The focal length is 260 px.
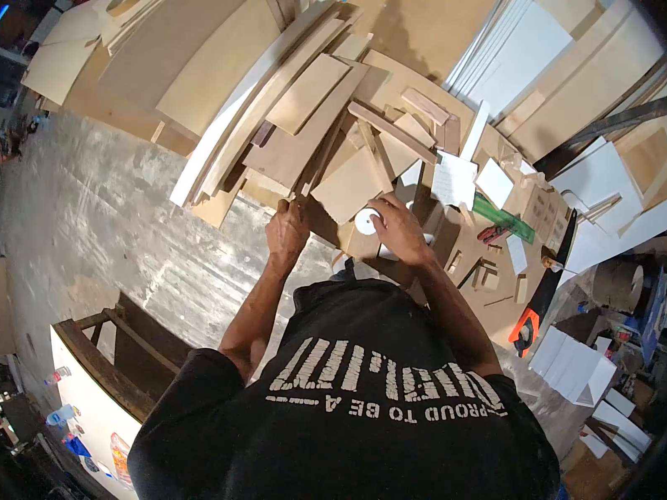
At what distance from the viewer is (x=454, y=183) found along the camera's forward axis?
1.872ft

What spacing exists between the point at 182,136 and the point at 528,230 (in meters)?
0.956

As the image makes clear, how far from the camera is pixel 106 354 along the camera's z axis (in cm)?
149.3

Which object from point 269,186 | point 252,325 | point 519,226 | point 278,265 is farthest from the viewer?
point 519,226

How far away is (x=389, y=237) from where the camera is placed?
46.6 centimetres

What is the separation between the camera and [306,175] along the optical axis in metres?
0.581

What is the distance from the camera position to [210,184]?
1.715 feet

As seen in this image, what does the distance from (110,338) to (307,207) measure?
89.31 inches

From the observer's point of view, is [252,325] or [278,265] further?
[278,265]

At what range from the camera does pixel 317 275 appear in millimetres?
1470

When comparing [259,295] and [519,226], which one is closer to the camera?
[259,295]

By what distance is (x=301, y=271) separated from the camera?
1487 millimetres

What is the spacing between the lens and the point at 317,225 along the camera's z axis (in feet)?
1.925

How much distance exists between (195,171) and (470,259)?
0.718m

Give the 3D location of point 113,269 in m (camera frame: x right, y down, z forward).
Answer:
(-1.755, 0.170, 1.490)

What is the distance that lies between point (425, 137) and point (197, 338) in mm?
1719

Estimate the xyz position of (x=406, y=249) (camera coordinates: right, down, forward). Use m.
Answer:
(0.127, -0.001, 0.437)

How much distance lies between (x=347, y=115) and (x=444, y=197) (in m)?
0.307

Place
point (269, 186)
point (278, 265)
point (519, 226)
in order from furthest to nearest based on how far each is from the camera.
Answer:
point (519, 226) > point (269, 186) > point (278, 265)

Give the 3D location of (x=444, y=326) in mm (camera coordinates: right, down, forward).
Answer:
(174, 120, 362)

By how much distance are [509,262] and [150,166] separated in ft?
6.619

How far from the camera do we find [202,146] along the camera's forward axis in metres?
0.503

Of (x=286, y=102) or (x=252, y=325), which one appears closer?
(x=252, y=325)
